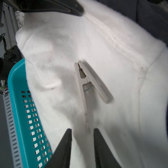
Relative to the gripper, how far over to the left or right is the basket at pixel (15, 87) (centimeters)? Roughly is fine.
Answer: left 14
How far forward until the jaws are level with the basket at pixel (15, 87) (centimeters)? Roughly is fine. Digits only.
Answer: 11
